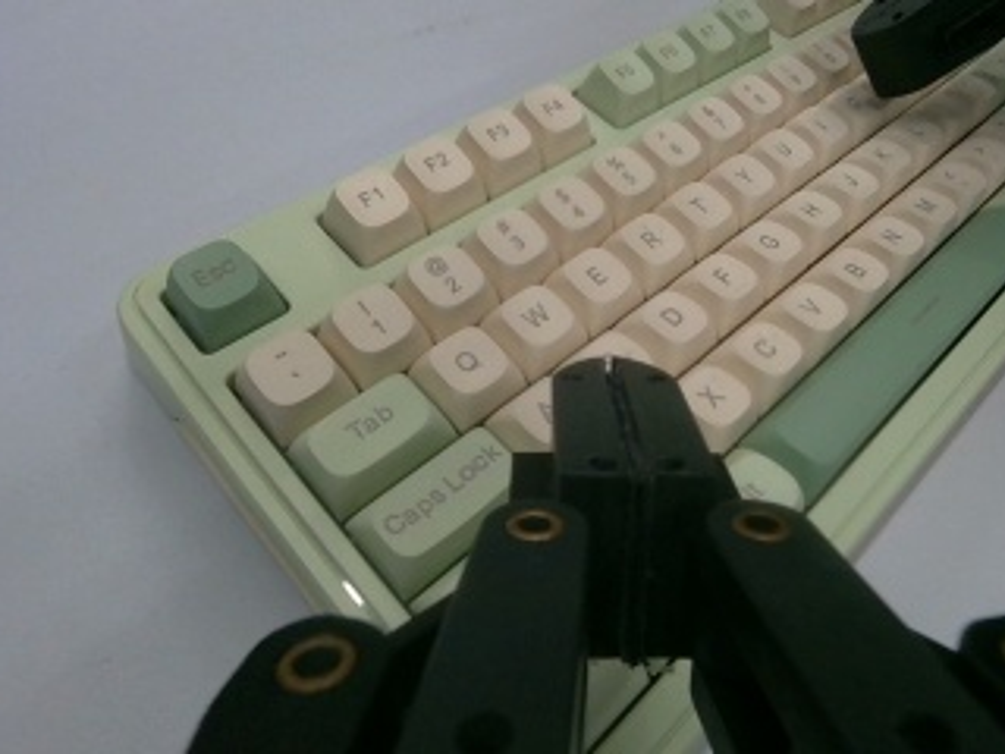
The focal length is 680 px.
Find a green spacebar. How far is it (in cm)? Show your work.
Location: (843, 400)
Edges: (872, 316), (927, 371)
Span in pixels = sqrt((927 - 872)^2 + (371 - 316)^2) = 78 px
Physical span ≈ 1.7 cm
Depth = focal length * physical span / span in pixels = 680 * 1.7 / 78 = 14.8 cm
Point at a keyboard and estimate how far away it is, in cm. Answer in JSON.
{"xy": [730, 221], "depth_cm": 17.3}
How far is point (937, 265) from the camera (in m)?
0.172
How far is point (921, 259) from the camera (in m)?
0.176
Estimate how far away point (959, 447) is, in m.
0.173
